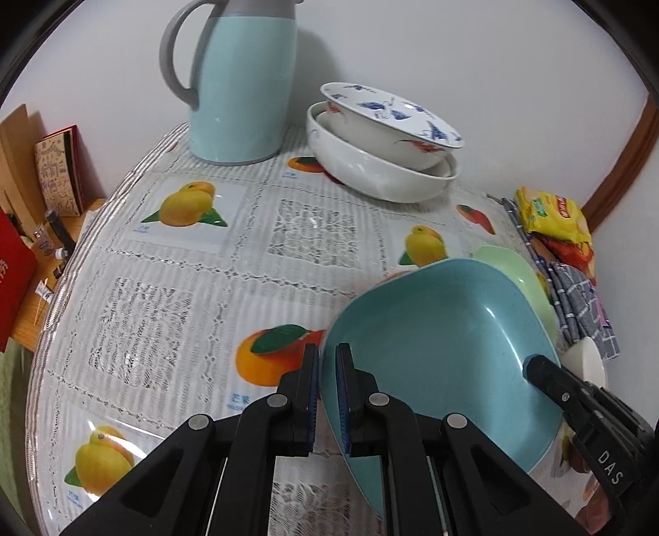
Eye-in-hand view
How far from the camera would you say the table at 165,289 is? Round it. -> 16 cm
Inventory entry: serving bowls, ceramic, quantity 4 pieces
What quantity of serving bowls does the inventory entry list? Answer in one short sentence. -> The entry lists 4 pieces.
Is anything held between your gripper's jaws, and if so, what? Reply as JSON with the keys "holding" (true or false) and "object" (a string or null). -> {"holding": false, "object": null}
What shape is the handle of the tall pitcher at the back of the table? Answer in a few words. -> A curved loop
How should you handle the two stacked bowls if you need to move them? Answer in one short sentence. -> Lift the top bowl off first and move each one gently, keeping it level.
